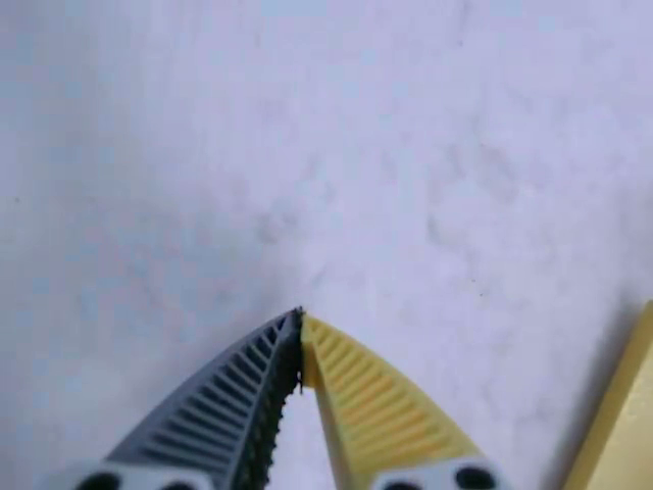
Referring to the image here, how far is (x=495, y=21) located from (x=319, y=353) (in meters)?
0.110

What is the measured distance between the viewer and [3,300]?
14.5 cm

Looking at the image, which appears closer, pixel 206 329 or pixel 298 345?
pixel 298 345

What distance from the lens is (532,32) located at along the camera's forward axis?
138 mm

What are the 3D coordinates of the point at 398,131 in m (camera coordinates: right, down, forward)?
(0.022, -0.035, 0.140)

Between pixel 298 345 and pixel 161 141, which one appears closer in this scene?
pixel 298 345

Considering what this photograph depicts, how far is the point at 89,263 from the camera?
5.66 inches

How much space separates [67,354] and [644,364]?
0.568ft

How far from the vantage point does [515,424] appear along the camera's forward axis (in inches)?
5.49

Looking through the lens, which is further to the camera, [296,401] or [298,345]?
[296,401]

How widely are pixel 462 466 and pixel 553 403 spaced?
0.254 ft

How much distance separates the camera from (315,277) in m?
0.141

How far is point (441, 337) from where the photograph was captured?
140 millimetres

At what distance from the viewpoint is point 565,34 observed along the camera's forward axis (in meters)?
0.138

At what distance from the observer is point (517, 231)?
13.9 cm

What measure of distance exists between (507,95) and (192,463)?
12.8 cm

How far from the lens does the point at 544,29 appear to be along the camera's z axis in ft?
0.454

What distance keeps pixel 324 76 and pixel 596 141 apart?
0.274ft

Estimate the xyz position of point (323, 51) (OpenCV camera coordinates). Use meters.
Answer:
(-0.001, -0.059, 0.141)

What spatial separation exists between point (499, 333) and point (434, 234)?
0.036 meters

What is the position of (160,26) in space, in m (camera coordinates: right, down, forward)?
(-0.051, -0.068, 0.143)
